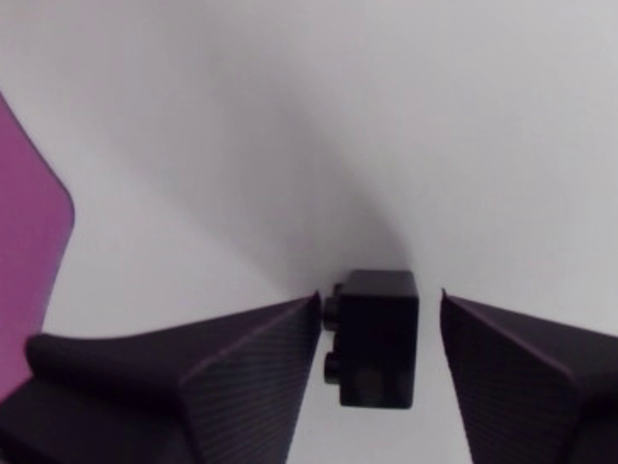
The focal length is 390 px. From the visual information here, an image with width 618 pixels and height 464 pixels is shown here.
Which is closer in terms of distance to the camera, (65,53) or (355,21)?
(355,21)

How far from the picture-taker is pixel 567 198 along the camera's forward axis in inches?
4.12

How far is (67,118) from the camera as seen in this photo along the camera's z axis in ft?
0.474

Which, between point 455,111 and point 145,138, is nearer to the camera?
point 455,111

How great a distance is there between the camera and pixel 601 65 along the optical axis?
0.316ft

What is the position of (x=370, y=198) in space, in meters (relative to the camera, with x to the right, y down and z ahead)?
(0.019, -0.011, 0.119)

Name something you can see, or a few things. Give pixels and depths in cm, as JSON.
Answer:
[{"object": "black brick", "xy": [376, 342], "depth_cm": 9.4}]

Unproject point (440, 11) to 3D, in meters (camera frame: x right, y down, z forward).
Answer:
(0.042, -0.074, 0.108)

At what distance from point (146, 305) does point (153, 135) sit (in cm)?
6.4

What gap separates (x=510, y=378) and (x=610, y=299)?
0.085 m

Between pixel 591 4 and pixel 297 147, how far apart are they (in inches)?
4.80

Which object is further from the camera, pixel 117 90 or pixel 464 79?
pixel 117 90

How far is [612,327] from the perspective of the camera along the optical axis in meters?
0.104

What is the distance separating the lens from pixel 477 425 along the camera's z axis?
0.237ft

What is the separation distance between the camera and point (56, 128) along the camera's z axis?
0.146 metres

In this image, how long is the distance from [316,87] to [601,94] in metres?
0.100

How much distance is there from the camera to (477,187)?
11.1 centimetres

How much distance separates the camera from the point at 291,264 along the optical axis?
12.6 cm
